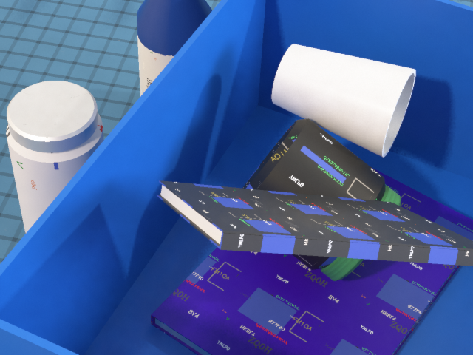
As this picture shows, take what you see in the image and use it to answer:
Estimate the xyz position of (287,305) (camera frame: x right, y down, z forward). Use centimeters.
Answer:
(3.8, 9.6, 70.2)

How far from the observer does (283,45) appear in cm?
81.1

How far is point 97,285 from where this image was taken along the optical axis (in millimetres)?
660

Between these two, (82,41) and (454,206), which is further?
(82,41)

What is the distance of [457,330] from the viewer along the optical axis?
0.708 metres

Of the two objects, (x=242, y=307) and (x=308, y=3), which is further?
(x=308, y=3)

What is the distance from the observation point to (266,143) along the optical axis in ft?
2.752

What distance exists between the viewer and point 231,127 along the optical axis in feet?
2.696

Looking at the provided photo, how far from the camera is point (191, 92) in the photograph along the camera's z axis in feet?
2.292

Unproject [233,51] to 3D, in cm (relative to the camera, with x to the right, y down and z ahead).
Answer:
(-0.2, -10.2, 75.7)

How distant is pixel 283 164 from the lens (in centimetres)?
65.6

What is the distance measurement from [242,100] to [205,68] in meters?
0.119

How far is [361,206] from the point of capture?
2.060 ft

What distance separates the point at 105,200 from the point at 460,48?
30.8 centimetres

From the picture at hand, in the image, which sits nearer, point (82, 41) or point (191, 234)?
point (191, 234)

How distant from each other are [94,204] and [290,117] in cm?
30.3

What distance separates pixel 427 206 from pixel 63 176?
303mm
